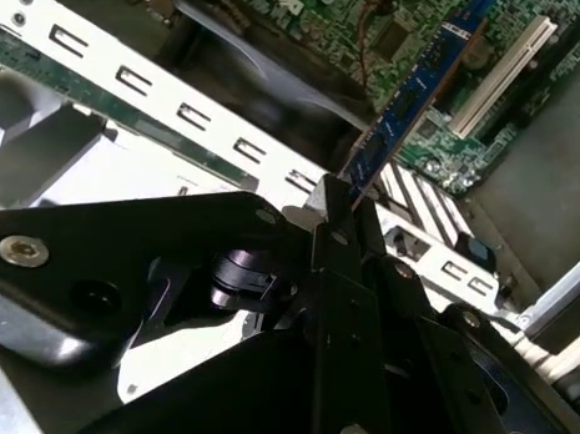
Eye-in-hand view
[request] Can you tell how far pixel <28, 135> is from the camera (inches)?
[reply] 11.4 in
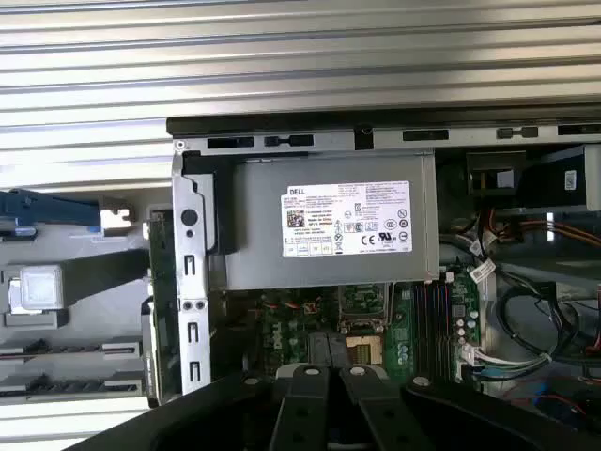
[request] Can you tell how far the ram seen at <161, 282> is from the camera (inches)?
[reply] 12.2 in
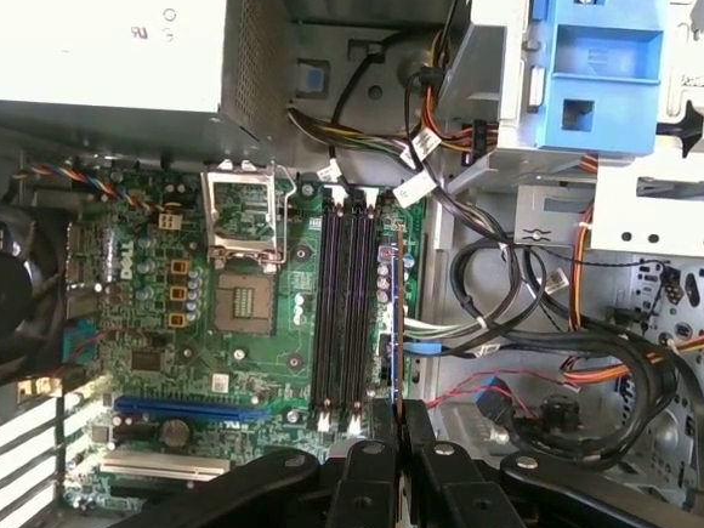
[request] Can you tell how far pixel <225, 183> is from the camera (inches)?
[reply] 12.8 in
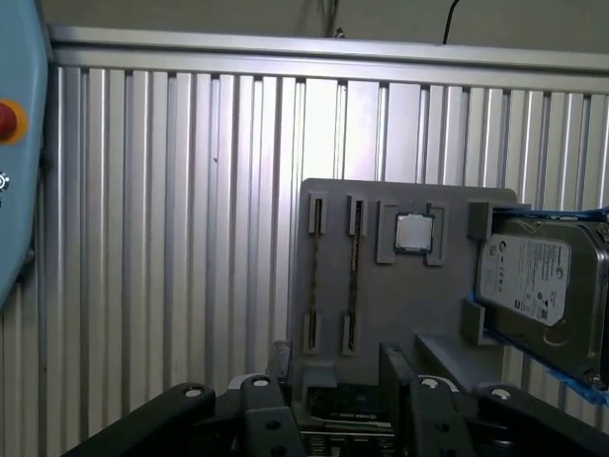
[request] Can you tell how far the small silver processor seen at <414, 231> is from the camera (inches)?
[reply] 14.0 in
